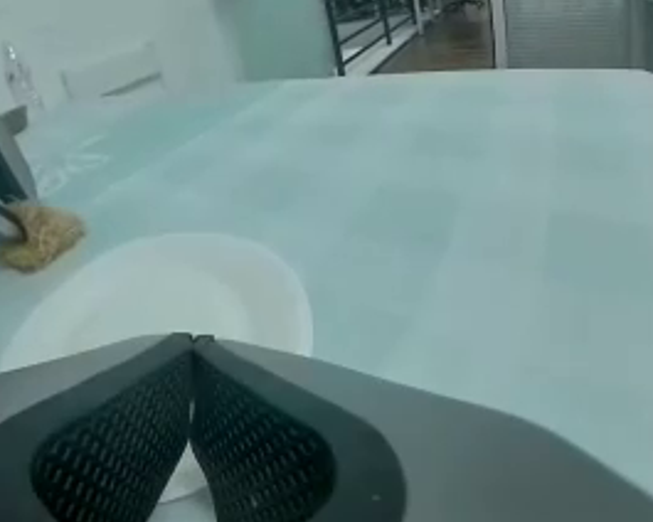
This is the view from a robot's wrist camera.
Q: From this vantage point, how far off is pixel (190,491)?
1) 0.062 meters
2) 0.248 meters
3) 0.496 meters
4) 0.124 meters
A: 4
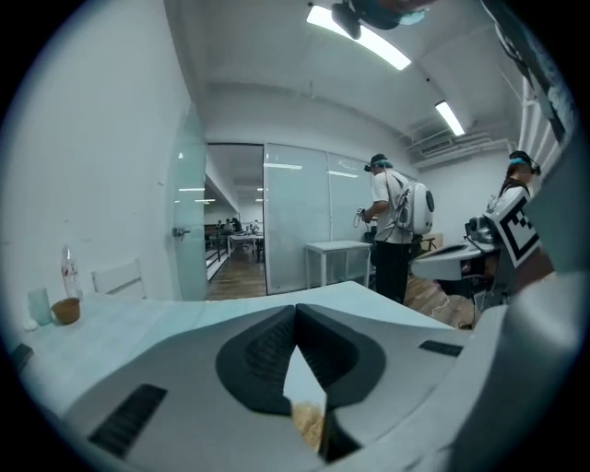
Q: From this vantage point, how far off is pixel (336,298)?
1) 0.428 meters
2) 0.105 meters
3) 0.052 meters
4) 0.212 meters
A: 1
